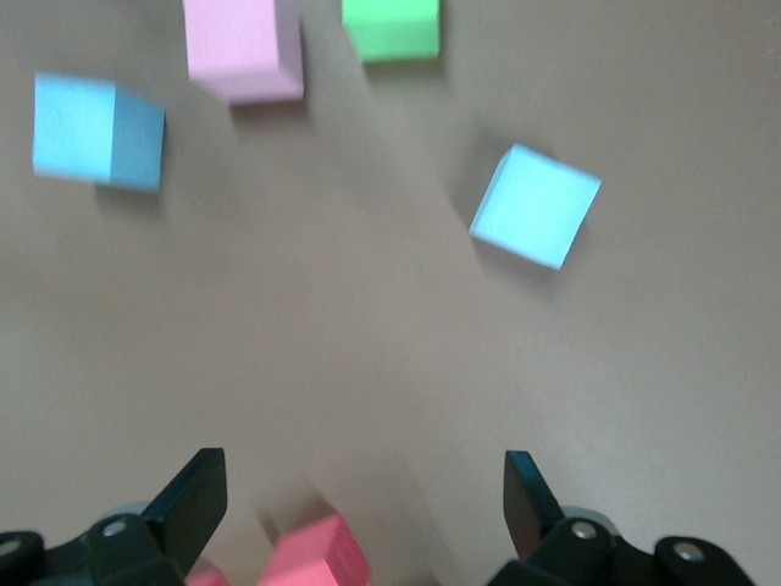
Question: How far forward of the tool tip is the pink block at <245, 47>, along the tool axis in inches?
Answer: 6.4 inches ahead.

Question: How far forward of the tool tip is the light blue block at <99, 130>, along the tool axis in inches?
Answer: 6.9 inches ahead.

Question: How far forward of the tool tip is the green cube at <391, 27>, along the tool axis in inches?
Answer: 6.4 inches ahead.

Question: Find the gripper-frame vertical offset from the pointing axis to the green cube at <391, 27>. In inches, please.
Answer: Around 8.9 inches up, I think.

Question: To aim at the light blue block at <99, 130>, must I shift up or down in what my camera sees?
Answer: Up from the camera's view.

Question: Does the light blue block at <99, 130> lie left or right of the jaws?
Answer: The light blue block at <99, 130>? left.

Question: For the pink block at <245, 47>, give the up-or-down offset from the gripper's boresight in the wrist image. In inches, please.
Answer: Moving 8.4 inches up aligns it.

Question: Is the target, the pink block at <245, 47>, left or right of where the fingers are?
Answer: For the pink block at <245, 47>, it's left.

